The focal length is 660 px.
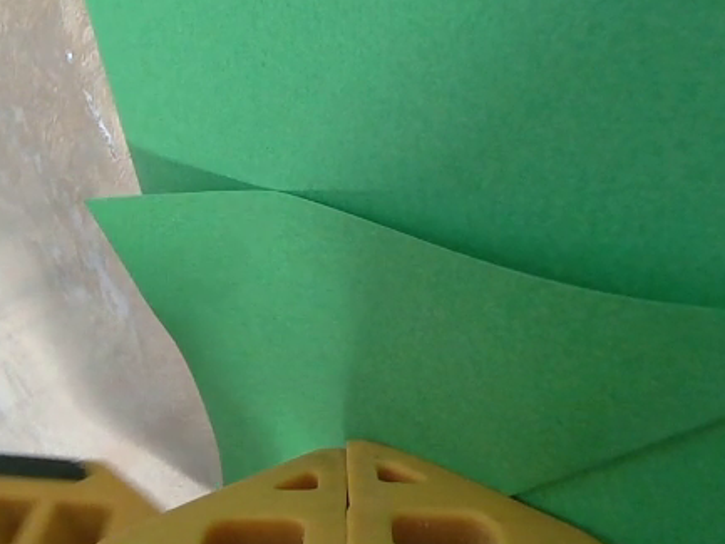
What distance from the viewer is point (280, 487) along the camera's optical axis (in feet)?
0.26

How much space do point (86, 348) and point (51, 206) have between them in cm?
4.2

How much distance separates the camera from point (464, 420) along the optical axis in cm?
7.3

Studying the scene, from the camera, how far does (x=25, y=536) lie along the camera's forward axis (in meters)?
0.11

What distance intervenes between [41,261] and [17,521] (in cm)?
7.1

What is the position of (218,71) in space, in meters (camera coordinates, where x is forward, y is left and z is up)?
(0.077, 0.017, 0.024)

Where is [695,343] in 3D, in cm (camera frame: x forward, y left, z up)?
(5.0, -2.5, -0.5)

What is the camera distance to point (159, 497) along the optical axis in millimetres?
178

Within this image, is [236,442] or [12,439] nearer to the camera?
[236,442]

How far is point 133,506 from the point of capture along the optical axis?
116mm

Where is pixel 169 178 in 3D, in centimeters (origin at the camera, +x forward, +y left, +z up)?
(9.7, 2.9, 1.4)

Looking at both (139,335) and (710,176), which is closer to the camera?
(710,176)

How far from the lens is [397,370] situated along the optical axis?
77 millimetres

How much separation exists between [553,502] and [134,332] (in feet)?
0.32

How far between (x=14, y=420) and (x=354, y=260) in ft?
0.93

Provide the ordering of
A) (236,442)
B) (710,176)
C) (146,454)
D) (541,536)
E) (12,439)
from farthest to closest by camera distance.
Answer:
(12,439) > (146,454) > (236,442) > (541,536) > (710,176)

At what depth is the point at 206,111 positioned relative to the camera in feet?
0.27

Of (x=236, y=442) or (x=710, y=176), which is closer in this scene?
(x=710, y=176)

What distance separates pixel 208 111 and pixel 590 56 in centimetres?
5.1

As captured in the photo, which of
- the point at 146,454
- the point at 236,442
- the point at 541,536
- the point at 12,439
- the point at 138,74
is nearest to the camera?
the point at 541,536

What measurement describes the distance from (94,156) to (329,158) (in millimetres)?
64

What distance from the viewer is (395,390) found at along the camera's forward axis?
0.260 feet

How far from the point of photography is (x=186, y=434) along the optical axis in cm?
14.2
